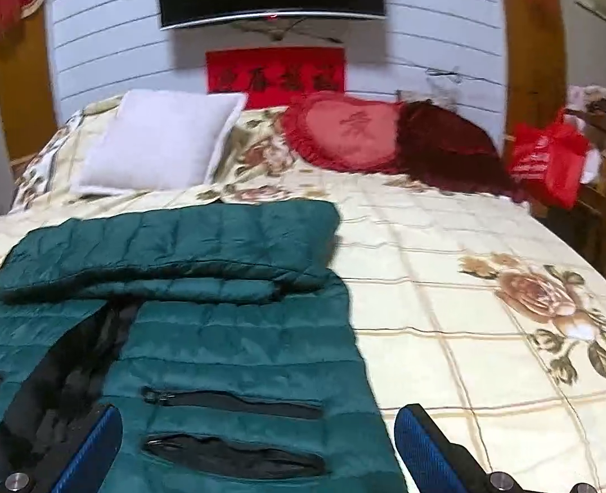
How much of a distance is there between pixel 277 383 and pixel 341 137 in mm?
1008

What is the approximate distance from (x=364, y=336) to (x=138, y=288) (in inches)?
8.99

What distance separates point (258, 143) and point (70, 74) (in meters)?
0.868

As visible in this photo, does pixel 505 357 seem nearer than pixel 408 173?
Yes

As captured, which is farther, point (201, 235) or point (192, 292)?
point (201, 235)

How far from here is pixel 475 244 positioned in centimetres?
54.1

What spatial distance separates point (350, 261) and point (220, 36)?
106.3 centimetres

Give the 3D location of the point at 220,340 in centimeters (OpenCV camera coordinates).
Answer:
(-6.8, 7.7, 27.6)

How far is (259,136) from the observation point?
112.9 cm

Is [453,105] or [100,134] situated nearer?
[100,134]

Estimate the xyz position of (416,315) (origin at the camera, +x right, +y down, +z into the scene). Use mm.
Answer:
(123, 69, 355)

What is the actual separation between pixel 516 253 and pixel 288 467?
52.4 cm

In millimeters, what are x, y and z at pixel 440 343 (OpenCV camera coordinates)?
(138, 88, 314)

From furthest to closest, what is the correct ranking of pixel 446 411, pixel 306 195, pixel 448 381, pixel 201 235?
1. pixel 306 195
2. pixel 201 235
3. pixel 448 381
4. pixel 446 411

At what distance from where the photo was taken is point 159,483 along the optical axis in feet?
0.485

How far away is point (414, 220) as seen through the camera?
0.614m

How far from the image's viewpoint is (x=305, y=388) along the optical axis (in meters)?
0.231

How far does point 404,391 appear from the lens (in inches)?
10.11

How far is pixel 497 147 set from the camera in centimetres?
124.1

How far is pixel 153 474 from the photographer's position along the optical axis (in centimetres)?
15.3

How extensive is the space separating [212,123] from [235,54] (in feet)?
1.321

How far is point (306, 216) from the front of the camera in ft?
1.436

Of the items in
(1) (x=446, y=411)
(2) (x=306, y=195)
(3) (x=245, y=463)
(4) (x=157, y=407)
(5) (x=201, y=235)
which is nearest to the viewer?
(3) (x=245, y=463)
